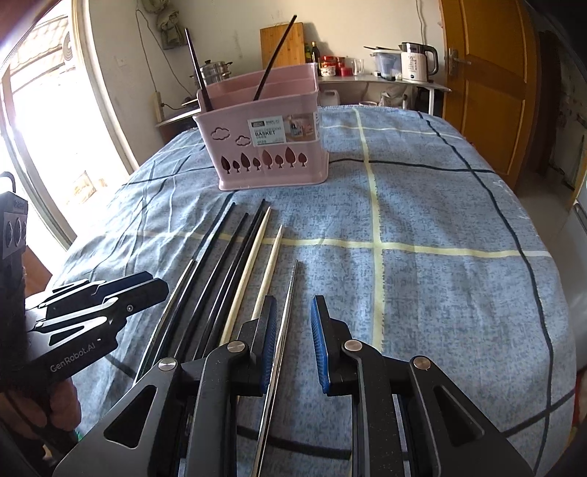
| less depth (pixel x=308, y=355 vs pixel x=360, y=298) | pixel x=308, y=355 |
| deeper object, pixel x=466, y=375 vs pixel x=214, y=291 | pixel x=214, y=291 |
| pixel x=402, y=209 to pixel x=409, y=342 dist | 5 in |
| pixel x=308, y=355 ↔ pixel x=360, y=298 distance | 2 in |
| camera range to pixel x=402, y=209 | 8 in |
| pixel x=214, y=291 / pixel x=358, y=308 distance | 5 in |
